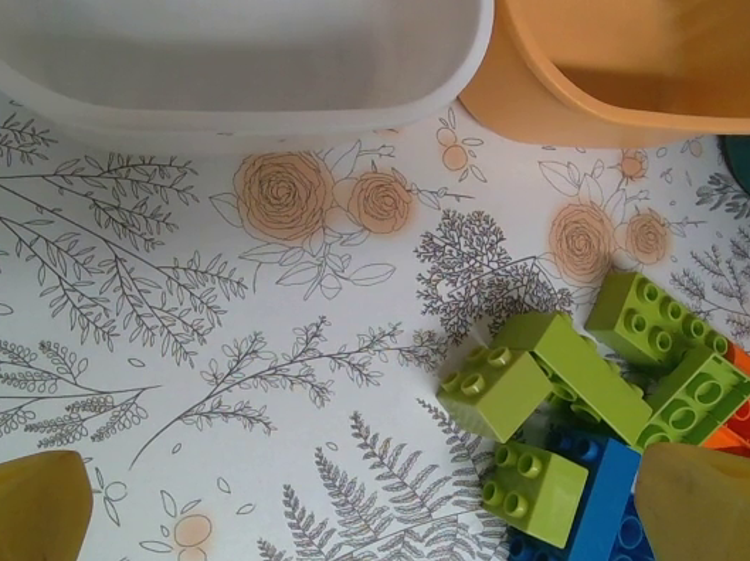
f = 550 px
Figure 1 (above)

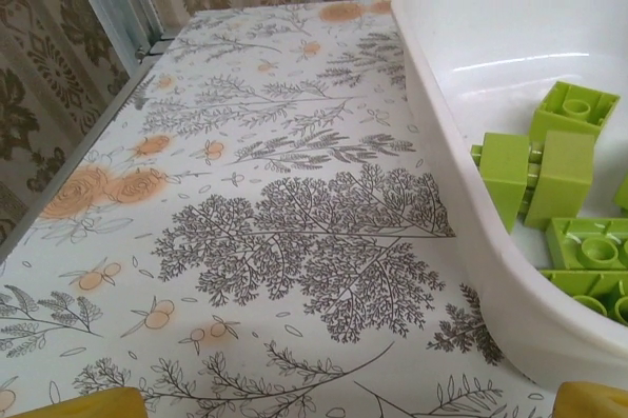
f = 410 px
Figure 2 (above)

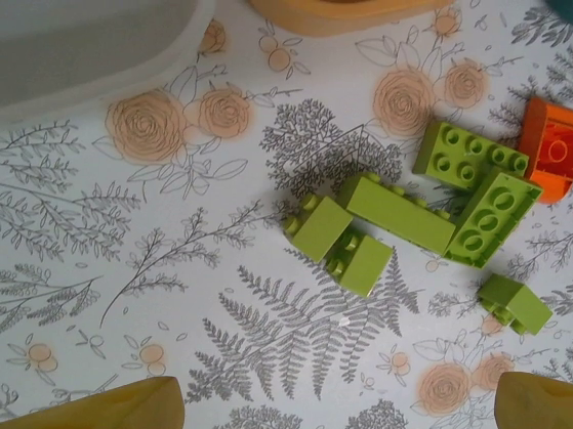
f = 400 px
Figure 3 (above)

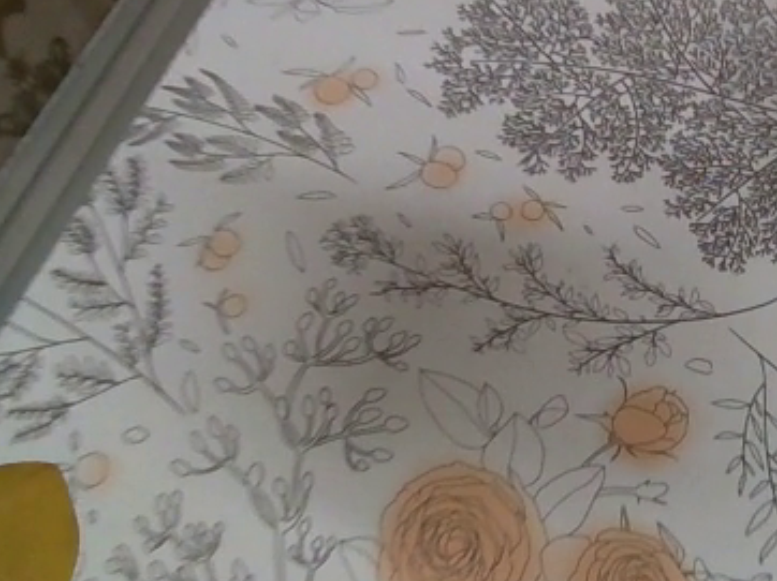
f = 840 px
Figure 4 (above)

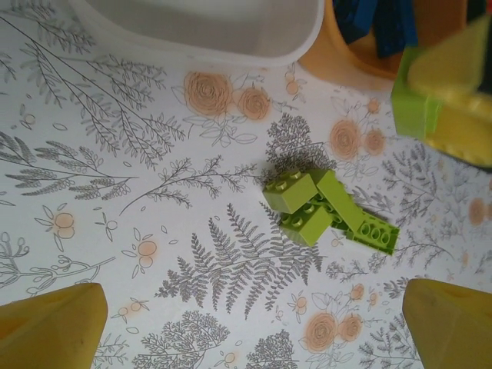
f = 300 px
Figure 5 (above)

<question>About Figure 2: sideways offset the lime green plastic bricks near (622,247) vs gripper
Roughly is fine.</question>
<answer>Right by 11 centimeters</answer>
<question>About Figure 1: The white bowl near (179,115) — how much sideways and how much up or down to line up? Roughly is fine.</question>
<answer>Left by 5 centimeters; up by 5 centimeters</answer>
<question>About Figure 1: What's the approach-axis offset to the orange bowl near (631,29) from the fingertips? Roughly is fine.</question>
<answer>Roughly 24 centimeters</answer>
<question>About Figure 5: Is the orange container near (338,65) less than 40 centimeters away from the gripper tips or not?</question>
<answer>Yes</answer>
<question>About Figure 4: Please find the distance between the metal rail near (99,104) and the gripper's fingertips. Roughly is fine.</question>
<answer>Roughly 24 centimeters</answer>
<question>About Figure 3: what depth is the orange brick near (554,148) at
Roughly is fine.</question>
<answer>Roughly 25 centimeters</answer>
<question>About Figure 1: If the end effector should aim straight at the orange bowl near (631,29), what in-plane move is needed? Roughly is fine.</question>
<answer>Right by 14 centimeters; up by 6 centimeters</answer>
